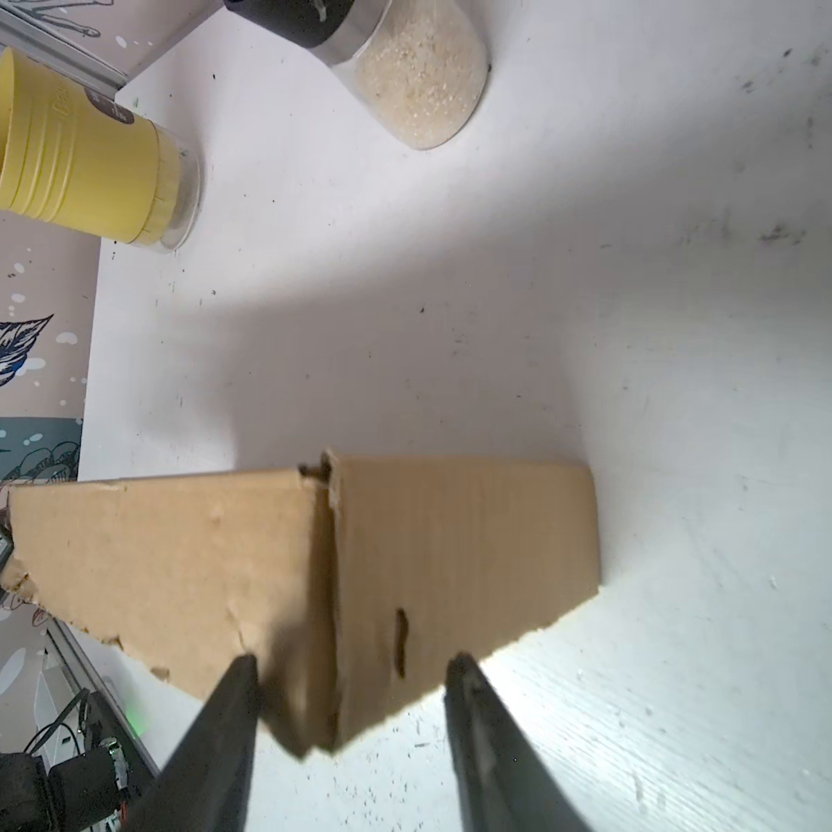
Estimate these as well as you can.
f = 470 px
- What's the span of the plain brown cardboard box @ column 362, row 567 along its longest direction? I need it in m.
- 0.212 meters
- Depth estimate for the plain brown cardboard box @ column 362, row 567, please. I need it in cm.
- 9.5 centimeters
